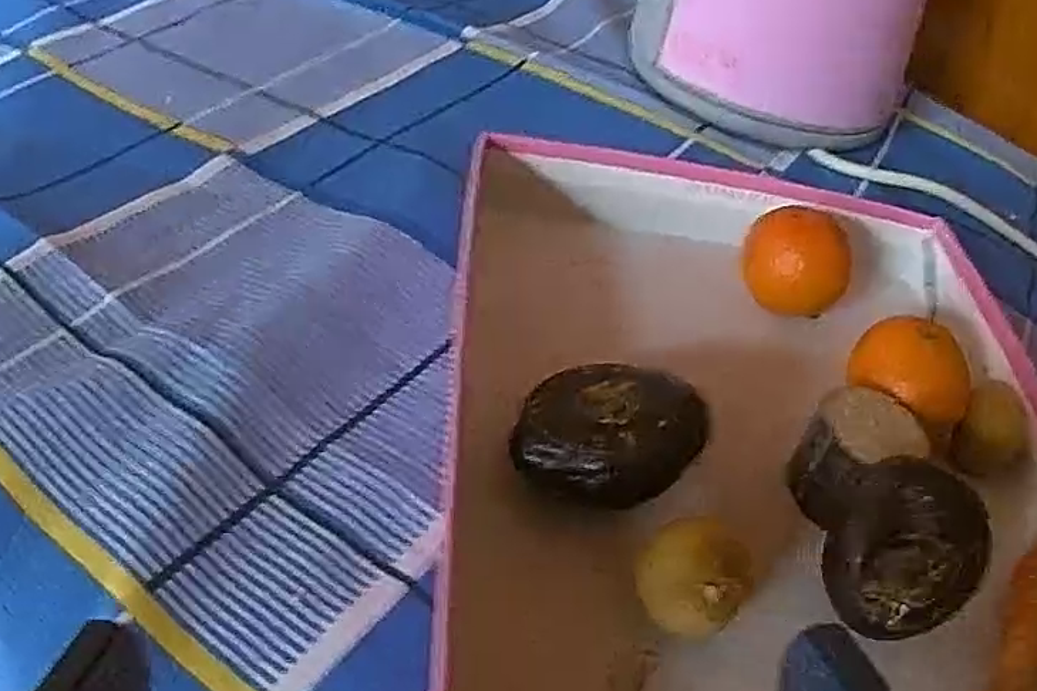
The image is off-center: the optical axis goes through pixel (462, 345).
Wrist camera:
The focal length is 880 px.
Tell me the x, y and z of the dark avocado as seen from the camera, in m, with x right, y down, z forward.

(0.034, 0.012, 0.203)

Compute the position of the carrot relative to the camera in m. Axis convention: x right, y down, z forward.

(0.153, 0.064, 0.191)

